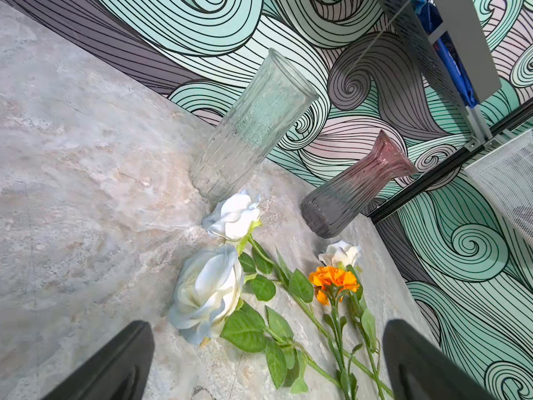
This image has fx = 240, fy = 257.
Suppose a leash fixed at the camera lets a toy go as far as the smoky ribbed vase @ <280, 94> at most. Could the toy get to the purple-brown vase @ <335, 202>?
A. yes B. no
B. no
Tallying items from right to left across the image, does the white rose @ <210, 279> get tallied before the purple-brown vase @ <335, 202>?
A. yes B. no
B. no
